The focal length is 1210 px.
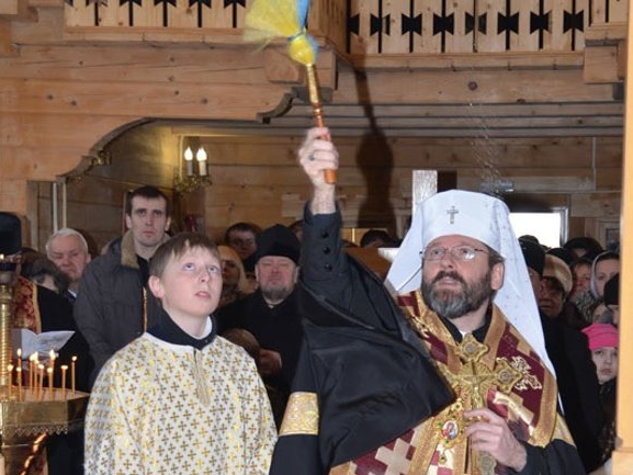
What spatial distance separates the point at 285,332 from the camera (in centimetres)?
615

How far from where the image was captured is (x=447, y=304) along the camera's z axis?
3380 mm

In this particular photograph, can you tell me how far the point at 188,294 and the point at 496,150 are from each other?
10478mm

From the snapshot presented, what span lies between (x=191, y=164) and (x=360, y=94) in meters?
4.09

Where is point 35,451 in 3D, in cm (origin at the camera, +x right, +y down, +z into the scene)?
(-105, 80, 456)

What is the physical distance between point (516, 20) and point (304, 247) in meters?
6.78

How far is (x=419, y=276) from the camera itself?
370cm

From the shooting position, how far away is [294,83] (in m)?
8.78

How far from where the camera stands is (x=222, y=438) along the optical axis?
4.08m

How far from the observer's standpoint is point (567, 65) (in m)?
9.39

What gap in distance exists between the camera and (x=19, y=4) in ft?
29.1

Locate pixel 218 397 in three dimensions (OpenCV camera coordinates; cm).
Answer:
(-33, 54, 411)

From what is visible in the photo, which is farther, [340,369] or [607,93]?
[607,93]

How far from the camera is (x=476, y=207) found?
3508 mm

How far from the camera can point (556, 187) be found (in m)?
13.9

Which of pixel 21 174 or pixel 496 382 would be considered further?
pixel 21 174

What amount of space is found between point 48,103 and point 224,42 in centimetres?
152

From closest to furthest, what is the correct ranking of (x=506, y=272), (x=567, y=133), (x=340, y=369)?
(x=340, y=369), (x=506, y=272), (x=567, y=133)

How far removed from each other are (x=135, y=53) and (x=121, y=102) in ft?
1.28

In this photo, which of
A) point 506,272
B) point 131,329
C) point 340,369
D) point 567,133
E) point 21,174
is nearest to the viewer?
point 340,369

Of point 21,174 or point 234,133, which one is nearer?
point 21,174

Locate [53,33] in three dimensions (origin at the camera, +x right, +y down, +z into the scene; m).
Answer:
(-1.99, -1.54, 9.22)

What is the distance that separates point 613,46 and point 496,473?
20.1 ft
